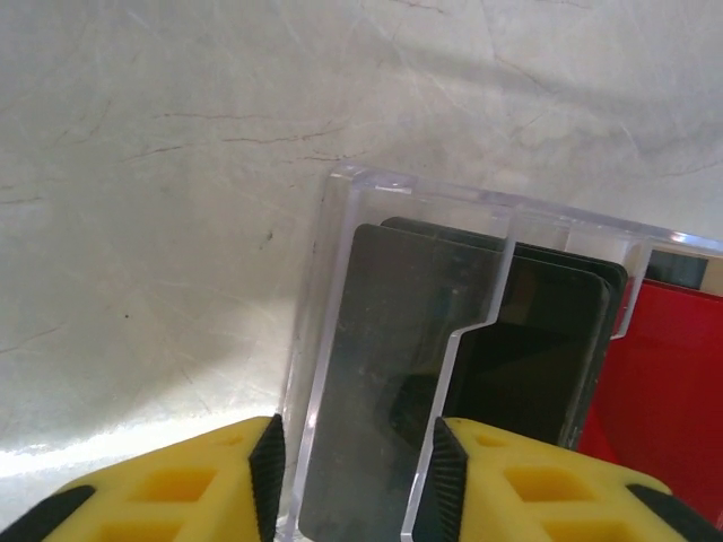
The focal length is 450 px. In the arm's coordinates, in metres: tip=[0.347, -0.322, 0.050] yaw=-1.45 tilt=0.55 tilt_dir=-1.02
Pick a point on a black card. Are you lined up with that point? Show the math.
Black card: pixel (542, 351)
Going straight down, the gripper lands at: (302, 380)
Offset right in the picture ≈ 0.041 m
Offset up in the picture ≈ 0.015 m
Picture right, in the arm's axes = (cos(yaw), sin(yaw)) = (cos(-1.45), sin(-1.45)) = (0.121, -0.993)
Picture up, in the arm's axes = (-sin(yaw), cos(yaw)) = (0.993, 0.121)
Move = offset right · picture right + offset up · picture up = 0.041 · (0.121, -0.993) + 0.015 · (0.993, 0.121) = (0.020, -0.039) m
Target = tip + move = (0.347, -0.322) + (0.020, -0.039) = (0.367, -0.361) m
Distance to move = √(0.020² + (-0.039)²) = 0.044 m
Lined up (within 0.02 m)? 0.044 ≥ 0.02, so no
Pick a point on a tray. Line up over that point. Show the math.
Tray: pixel (340, 226)
Going straight down, the gripper lands at: (302, 380)
Offset right in the picture ≈ 0.012 m
Offset up in the picture ≈ 0.040 m
Picture right, in the arm's axes = (cos(yaw), sin(yaw)) = (cos(-1.45), sin(-1.45)) = (0.121, -0.993)
Picture up, in the arm's axes = (-sin(yaw), cos(yaw)) = (0.993, 0.121)
Move = offset right · picture right + offset up · picture up = 0.012 · (0.121, -0.993) + 0.040 · (0.993, 0.121) = (0.041, -0.007) m
Target = tip + move = (0.347, -0.322) + (0.041, -0.007) = (0.388, -0.329) m
Distance to move = √(0.041² + (-0.007)²) = 0.042 m
Lined up before the move (within 0.02 m)? 0.042 ≥ 0.02, so no
